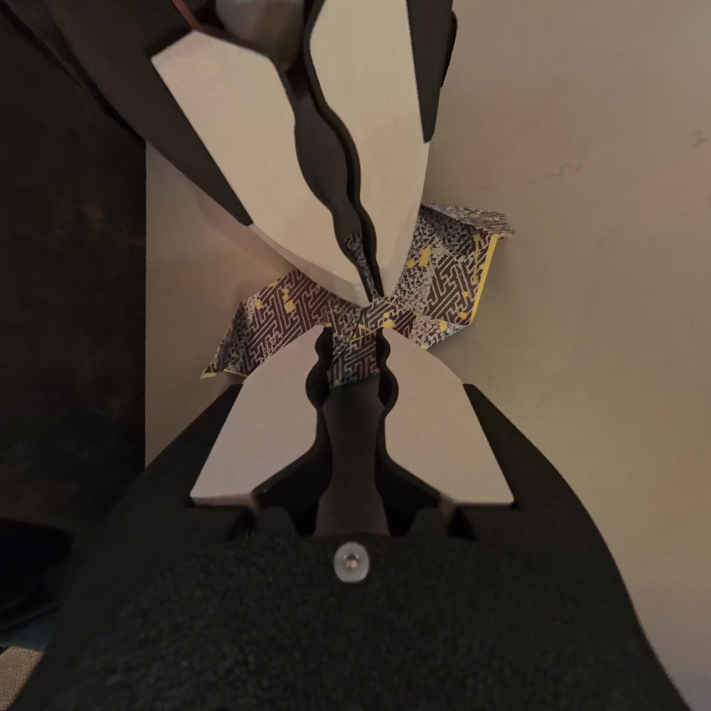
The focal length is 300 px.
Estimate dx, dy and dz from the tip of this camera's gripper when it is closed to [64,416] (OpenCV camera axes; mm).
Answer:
(-149, 42, 11)

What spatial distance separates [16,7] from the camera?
0.143 meters

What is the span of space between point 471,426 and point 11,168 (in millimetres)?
231

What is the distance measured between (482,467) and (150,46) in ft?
0.406

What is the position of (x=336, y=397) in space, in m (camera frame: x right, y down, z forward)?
(-0.009, 0.021, 0.148)

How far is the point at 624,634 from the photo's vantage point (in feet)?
0.148

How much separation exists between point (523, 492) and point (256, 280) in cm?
14.9

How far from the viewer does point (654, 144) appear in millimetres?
133

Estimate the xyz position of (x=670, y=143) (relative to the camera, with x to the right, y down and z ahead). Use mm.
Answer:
(140, -94, 132)

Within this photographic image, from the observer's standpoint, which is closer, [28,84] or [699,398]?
[699,398]

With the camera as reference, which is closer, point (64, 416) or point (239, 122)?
point (239, 122)

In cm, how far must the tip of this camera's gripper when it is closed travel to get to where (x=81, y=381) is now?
15.1

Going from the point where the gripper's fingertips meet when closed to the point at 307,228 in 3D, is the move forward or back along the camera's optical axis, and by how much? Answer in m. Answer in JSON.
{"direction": "back", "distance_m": 0.044}

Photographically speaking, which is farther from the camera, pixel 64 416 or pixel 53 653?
pixel 64 416

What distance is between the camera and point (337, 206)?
0.155 m

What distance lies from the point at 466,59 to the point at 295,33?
10.9 centimetres

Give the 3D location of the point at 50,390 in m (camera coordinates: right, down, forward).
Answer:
(-0.152, 0.017, 0.149)

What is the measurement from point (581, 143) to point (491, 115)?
0.044 metres

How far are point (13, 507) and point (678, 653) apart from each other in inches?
11.33

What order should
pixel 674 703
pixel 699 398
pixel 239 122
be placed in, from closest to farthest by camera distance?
pixel 674 703, pixel 239 122, pixel 699 398

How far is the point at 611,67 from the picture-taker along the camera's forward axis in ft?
0.456

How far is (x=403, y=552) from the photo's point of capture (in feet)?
0.165

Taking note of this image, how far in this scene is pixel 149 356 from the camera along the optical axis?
166 millimetres

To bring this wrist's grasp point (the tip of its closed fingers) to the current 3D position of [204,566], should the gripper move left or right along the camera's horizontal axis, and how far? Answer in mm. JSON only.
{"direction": "left", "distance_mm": 24}

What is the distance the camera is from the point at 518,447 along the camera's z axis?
0.242ft

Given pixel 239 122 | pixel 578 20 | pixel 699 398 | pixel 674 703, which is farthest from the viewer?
pixel 578 20

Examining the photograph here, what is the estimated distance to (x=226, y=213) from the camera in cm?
16.6
